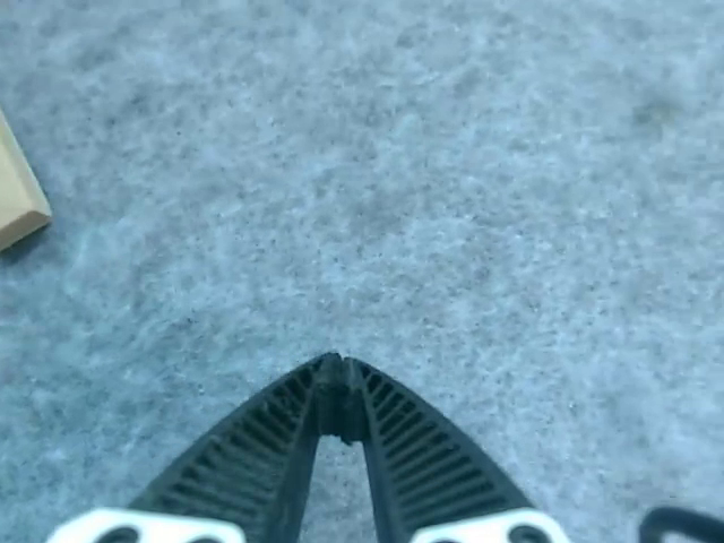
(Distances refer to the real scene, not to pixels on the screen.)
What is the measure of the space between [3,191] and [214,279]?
6.0 cm

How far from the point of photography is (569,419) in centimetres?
13.0

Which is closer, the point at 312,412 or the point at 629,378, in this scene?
the point at 312,412

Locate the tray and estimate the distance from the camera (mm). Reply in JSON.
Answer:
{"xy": [17, 203], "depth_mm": 135}

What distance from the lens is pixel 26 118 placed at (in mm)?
149

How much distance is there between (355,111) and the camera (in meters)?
0.145

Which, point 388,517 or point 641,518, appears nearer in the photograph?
point 388,517

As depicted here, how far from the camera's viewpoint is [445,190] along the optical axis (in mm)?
141

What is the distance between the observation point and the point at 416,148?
0.142 metres

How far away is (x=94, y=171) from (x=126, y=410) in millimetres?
67

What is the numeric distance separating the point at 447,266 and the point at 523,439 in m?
0.048

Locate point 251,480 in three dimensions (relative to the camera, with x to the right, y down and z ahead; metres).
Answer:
(-0.021, 0.035, 0.085)

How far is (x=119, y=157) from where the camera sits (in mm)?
146

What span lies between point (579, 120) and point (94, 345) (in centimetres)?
14.5

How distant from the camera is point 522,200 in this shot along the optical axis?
0.457ft

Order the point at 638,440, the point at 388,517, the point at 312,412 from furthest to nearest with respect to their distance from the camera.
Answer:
the point at 638,440
the point at 312,412
the point at 388,517

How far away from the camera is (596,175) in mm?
139

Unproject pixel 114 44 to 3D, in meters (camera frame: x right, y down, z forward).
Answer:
(-0.077, -0.067, 0.151)
